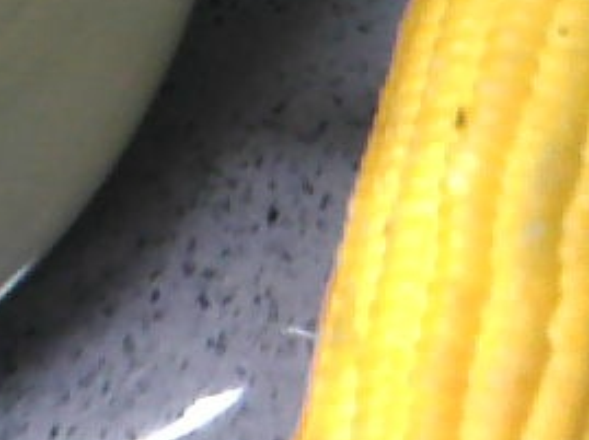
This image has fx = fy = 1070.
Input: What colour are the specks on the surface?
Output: The specks are dark, almost black.
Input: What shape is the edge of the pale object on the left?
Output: Smoothly curved
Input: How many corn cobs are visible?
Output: Just one
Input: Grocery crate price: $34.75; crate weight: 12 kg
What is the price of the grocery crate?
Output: The grocery crate costs $34.75.
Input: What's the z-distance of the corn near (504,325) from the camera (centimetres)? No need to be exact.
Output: 14cm.
